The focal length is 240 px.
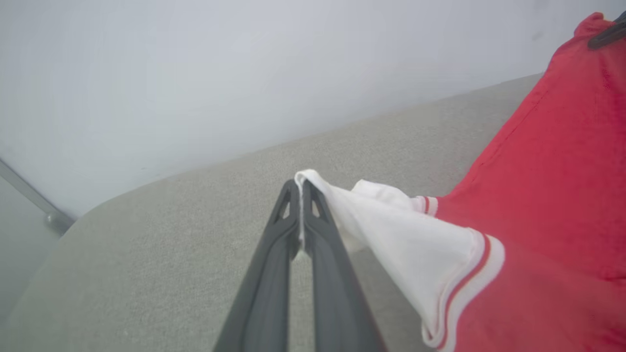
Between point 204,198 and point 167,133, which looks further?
point 167,133

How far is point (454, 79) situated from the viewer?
0.66m

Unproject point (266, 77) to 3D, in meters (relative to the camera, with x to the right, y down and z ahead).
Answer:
(-0.109, -0.209, 0.554)

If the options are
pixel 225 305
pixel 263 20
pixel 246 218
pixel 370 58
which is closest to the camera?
pixel 225 305

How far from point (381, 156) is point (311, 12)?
357mm

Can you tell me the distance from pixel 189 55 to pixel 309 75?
0.865ft

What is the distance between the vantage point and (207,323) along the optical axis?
212mm

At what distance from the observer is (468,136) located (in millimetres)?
347

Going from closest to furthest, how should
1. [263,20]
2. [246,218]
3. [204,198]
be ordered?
[246,218] → [204,198] → [263,20]

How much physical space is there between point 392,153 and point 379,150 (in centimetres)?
2.0

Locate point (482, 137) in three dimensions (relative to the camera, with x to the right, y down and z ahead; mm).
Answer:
(243, -44, 338)

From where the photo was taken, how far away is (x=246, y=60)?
20.60 inches

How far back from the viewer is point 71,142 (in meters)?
0.55

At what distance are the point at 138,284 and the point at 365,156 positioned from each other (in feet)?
1.06

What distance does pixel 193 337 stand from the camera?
0.671 feet

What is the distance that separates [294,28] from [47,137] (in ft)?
2.05

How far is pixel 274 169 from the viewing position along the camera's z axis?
0.38m

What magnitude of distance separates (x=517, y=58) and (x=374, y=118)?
0.56 m

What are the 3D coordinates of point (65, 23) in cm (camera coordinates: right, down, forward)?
(-46.4, -27.1, 41.4)

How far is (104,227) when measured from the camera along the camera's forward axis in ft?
1.16

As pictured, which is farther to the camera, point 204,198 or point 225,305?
point 204,198

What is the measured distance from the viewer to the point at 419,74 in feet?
2.07

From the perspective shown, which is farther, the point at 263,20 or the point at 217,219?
the point at 263,20
